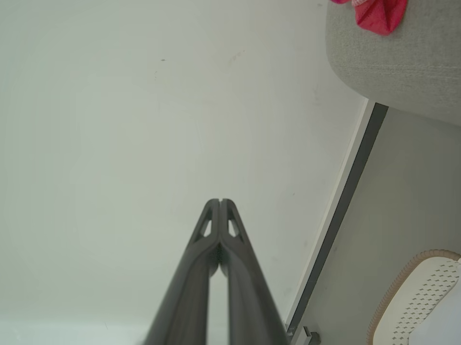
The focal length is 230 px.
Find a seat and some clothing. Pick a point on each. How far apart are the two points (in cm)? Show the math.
Seat: pixel (435, 57), depth ≈ 17.1 cm
Clothing: pixel (377, 13), depth ≈ 18.7 cm
Offset across the image ≈ 5.8 cm
Depth offset = 18.7 − 17.1 = 1.6 cm
Total distance = √(offset across the image² + depth offset²) = √(5.8² + 1.6²) = 6.0 cm
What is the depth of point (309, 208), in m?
0.749
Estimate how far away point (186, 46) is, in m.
0.530
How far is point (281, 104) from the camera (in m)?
0.600
